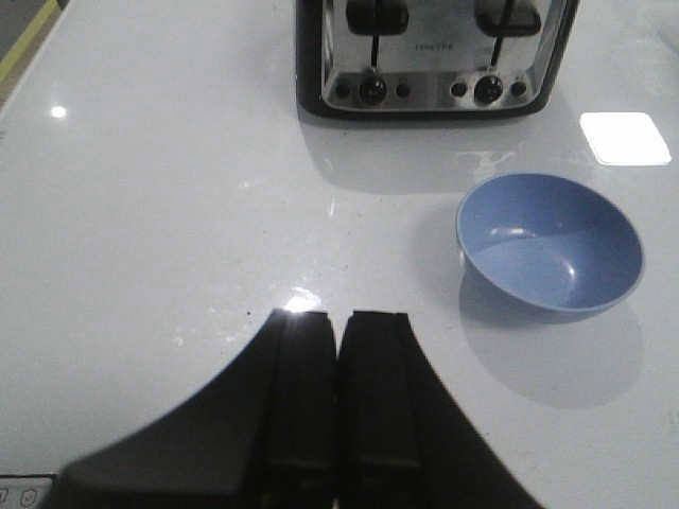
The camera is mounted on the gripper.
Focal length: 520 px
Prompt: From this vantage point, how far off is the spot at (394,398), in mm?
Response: 86

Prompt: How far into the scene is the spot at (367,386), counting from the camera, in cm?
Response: 8.8

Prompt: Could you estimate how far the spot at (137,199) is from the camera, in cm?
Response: 48.2

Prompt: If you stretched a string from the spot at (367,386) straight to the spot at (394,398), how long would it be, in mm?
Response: 5

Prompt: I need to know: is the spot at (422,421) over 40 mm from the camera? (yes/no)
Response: Yes.

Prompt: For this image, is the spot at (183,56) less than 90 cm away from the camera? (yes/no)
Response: Yes.

